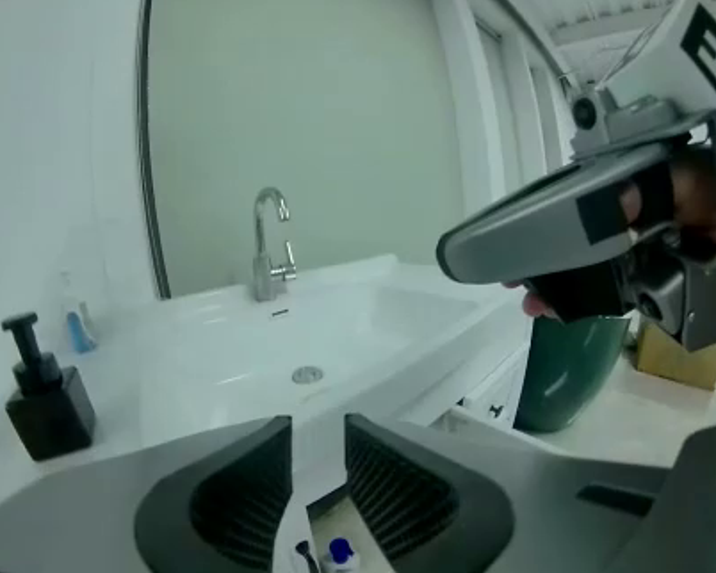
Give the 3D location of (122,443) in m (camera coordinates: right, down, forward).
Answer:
(-0.221, 0.153, 0.176)

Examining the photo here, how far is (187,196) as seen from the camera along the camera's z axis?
0.641m

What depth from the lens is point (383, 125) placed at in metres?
1.076

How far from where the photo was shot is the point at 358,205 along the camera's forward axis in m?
1.029

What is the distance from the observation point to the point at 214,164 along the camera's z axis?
2.216 feet

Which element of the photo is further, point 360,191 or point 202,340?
point 360,191

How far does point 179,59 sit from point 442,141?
1277 millimetres

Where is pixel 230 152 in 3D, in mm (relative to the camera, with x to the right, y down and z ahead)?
(-372, -408, 701)

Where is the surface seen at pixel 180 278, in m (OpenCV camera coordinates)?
(-0.491, -0.024, 0.652)

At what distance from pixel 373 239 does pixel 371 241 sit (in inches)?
0.44

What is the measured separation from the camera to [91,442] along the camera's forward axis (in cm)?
16.4

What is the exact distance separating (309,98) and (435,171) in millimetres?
757

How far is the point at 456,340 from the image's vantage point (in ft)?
1.142

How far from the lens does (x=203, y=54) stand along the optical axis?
594 mm

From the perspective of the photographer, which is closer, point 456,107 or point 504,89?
point 456,107

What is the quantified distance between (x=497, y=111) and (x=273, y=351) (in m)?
2.376

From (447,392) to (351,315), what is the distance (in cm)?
37.7

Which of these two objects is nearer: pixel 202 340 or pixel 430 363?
pixel 430 363

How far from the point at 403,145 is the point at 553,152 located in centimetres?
259.5

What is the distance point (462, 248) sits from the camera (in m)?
0.116

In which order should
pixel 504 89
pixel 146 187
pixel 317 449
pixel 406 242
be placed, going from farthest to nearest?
pixel 504 89, pixel 406 242, pixel 146 187, pixel 317 449

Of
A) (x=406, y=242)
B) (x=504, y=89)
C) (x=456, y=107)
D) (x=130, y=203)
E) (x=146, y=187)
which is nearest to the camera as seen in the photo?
(x=130, y=203)

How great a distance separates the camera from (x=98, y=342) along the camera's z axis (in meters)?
0.386
